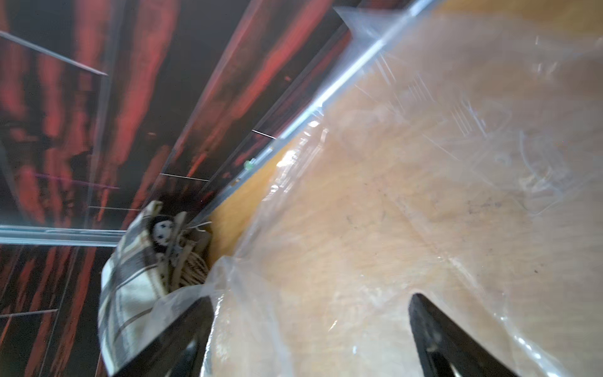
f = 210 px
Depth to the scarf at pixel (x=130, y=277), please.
439 mm
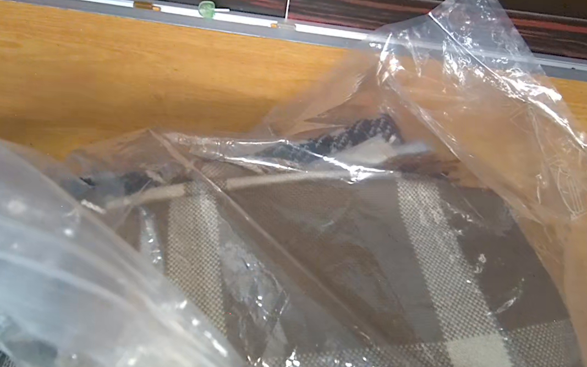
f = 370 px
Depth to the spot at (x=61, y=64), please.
391 mm
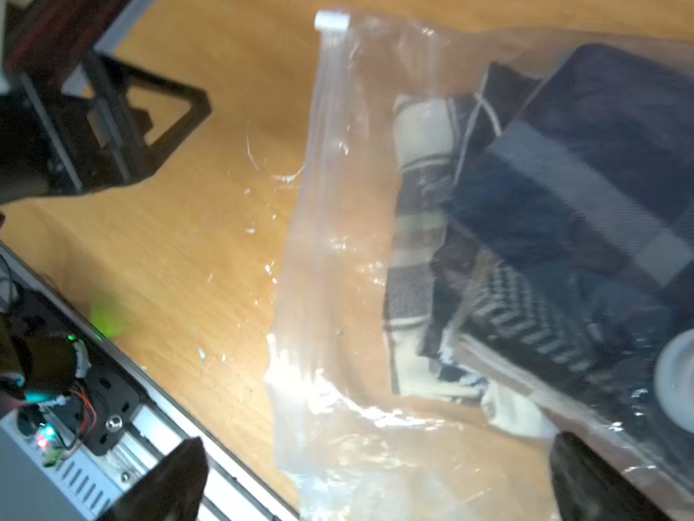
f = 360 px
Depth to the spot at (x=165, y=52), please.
490 mm
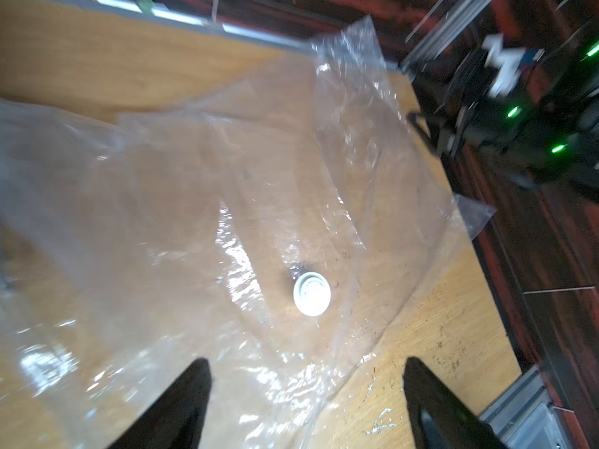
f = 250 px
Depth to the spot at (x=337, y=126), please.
496 mm
